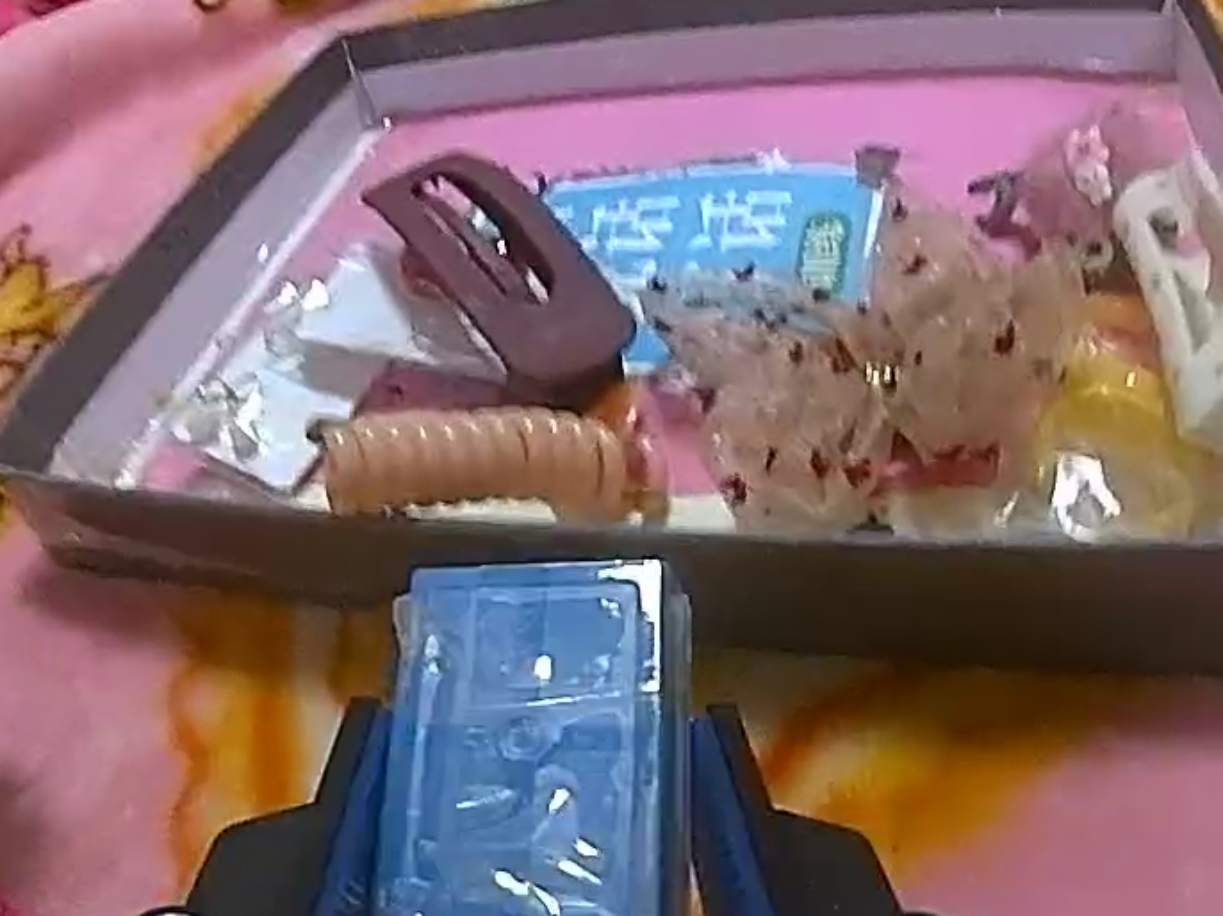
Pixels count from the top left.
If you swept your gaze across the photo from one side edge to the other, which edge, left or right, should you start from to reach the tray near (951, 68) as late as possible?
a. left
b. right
a.
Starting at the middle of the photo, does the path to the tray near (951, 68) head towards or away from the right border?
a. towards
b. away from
a.
